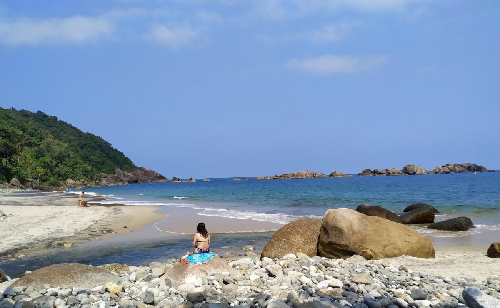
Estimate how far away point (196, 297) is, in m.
5.84
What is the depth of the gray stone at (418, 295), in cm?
611.3
